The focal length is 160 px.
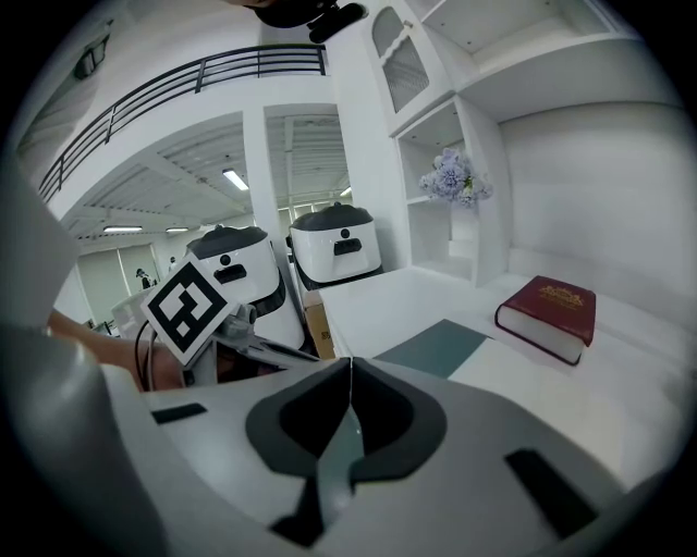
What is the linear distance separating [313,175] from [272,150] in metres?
1.48

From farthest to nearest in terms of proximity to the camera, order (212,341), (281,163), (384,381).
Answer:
(281,163), (212,341), (384,381)

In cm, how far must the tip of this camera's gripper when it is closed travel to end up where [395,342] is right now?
18.1

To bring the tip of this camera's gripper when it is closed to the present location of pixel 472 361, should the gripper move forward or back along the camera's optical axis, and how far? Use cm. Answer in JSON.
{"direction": "forward", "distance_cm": 7.9}

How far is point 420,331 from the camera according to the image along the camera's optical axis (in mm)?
274

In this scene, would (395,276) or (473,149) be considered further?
(395,276)

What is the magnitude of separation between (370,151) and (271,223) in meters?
1.07

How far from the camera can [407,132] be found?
42.7 centimetres

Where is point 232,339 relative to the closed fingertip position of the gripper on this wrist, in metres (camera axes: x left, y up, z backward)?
(0.092, 0.001, -0.009)

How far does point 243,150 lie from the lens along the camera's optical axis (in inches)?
82.43

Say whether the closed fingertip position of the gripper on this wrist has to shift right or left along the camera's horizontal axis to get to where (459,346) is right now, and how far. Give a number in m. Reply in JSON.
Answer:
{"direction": "right", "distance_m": 0.174}

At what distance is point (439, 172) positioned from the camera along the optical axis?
12.13 inches

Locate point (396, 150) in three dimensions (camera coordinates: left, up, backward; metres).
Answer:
(-0.166, 0.463, -0.500)

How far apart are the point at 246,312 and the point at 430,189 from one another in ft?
1.44

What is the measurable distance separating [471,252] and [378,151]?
923 mm

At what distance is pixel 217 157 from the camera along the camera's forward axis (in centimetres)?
197.4

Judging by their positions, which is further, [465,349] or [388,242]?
[388,242]

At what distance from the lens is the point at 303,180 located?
12.117 feet

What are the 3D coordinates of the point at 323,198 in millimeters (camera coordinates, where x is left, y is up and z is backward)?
(747, 2187, -4248)

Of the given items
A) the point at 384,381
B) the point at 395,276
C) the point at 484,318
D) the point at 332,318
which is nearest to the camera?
the point at 384,381

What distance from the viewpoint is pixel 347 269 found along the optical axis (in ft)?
3.15

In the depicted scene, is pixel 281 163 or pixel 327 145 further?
pixel 281 163

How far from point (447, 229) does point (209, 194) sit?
506.0 centimetres

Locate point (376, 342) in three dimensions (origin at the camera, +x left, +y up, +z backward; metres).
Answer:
(-0.042, -0.109, -0.267)

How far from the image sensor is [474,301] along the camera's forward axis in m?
0.32

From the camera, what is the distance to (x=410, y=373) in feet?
0.26

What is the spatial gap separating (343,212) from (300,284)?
1.752 feet
